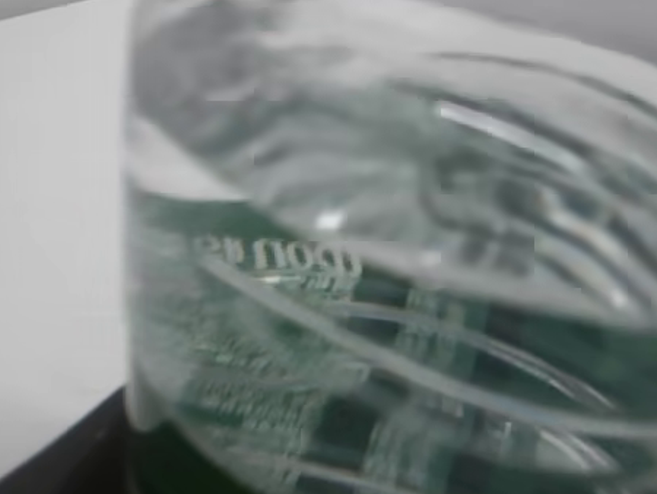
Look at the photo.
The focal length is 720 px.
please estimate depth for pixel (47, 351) 0.174 metres
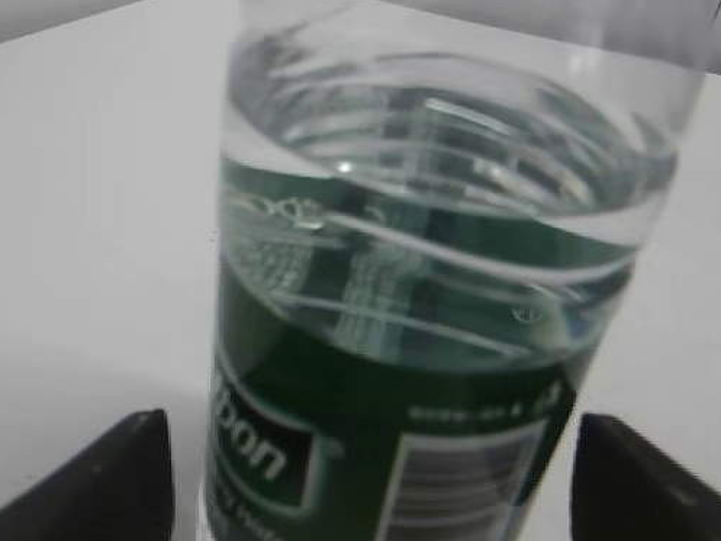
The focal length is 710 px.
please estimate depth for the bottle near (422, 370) 0.085 metres
